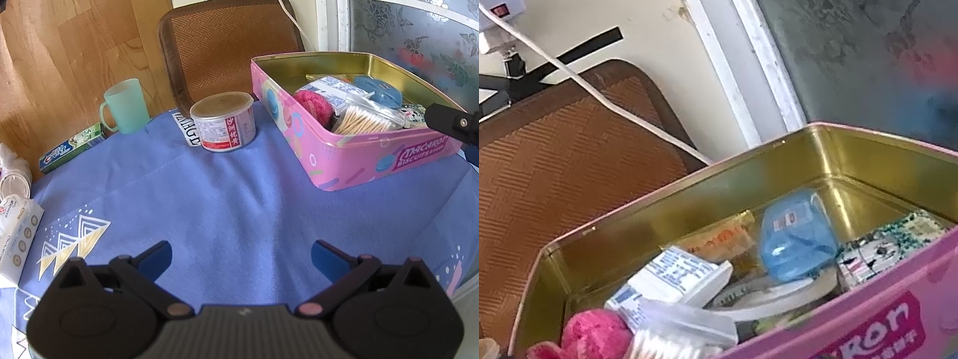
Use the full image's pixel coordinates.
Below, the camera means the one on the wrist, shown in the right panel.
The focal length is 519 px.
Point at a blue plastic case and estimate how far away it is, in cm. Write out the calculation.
Position in the image: (793, 237)
Endpoints: (758, 253), (830, 222)
Size in pixels = √((830 − 758)² + (253 − 222)²) = 78 px
True size ≈ 5.0 cm
Distance from the camera = focal length × true size ÷ size in pixels = 519 × 5.0 ÷ 78 = 33.3 cm
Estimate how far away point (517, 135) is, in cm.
57.5
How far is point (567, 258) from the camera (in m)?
0.485
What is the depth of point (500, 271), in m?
0.584
